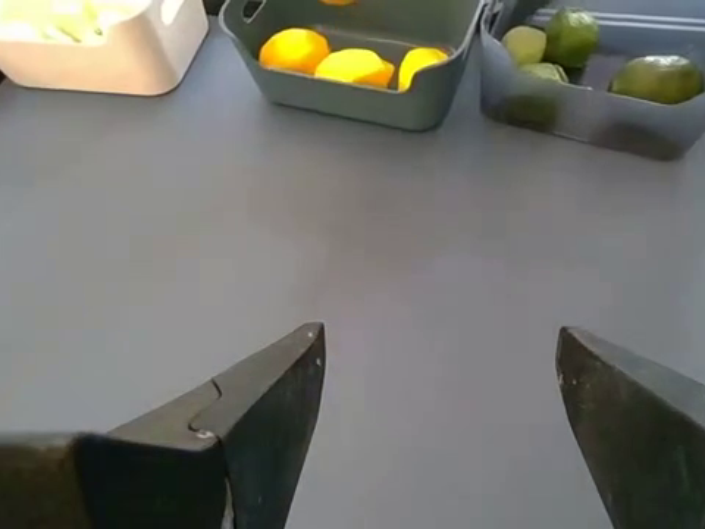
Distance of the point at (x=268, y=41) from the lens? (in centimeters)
roughly 41.8cm
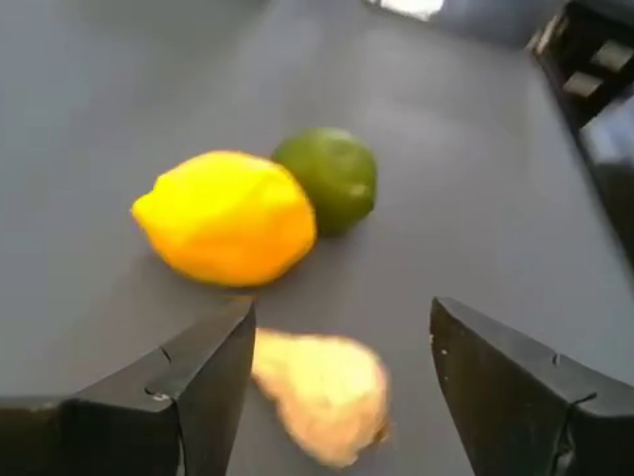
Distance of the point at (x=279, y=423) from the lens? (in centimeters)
roughly 15.7cm
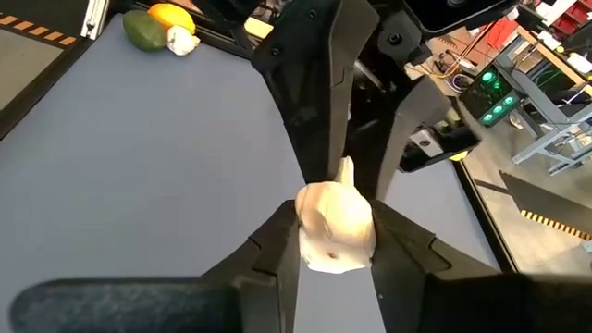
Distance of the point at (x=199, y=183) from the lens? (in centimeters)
roughly 37.5cm
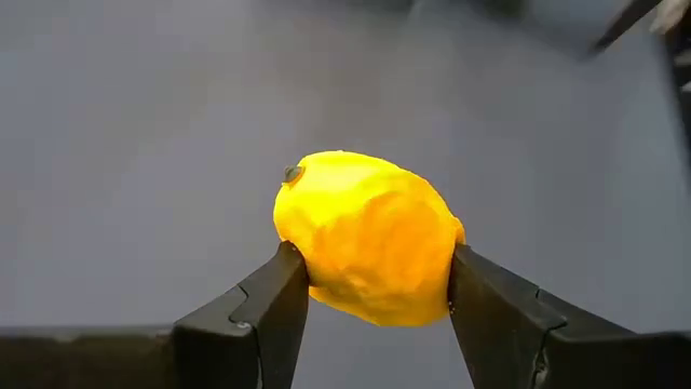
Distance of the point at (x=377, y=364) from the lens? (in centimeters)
roughly 22.8cm
